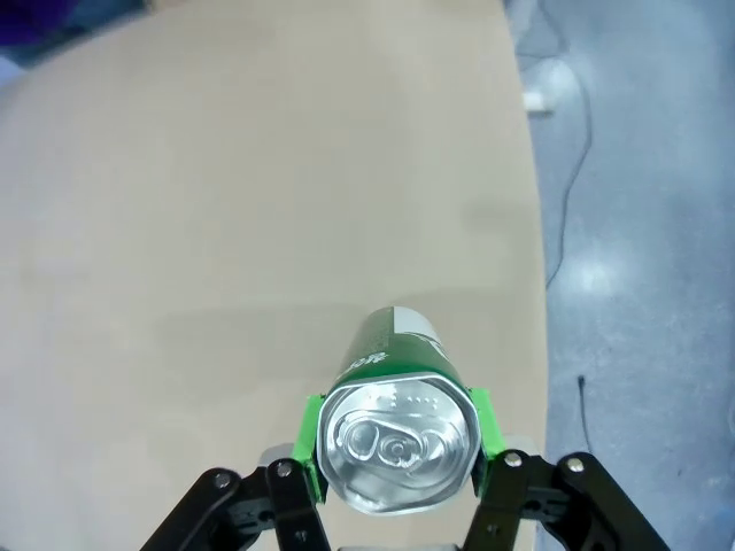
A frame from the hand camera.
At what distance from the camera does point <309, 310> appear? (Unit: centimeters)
28.4 centimeters

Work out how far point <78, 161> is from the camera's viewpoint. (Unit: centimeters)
29.8 centimeters

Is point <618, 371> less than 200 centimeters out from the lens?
yes

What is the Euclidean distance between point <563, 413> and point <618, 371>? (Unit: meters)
0.217 meters

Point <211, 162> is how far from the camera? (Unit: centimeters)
28.5 centimeters

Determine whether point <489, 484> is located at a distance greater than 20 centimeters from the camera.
no

